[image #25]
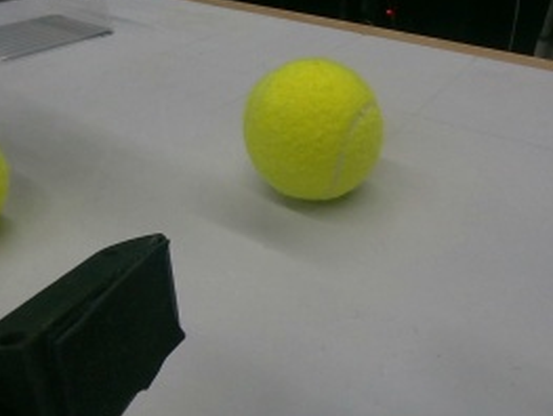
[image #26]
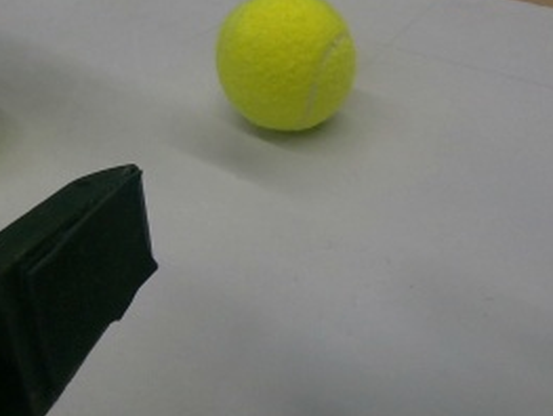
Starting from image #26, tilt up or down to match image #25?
Up
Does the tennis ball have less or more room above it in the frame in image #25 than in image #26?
More
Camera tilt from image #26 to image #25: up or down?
Up
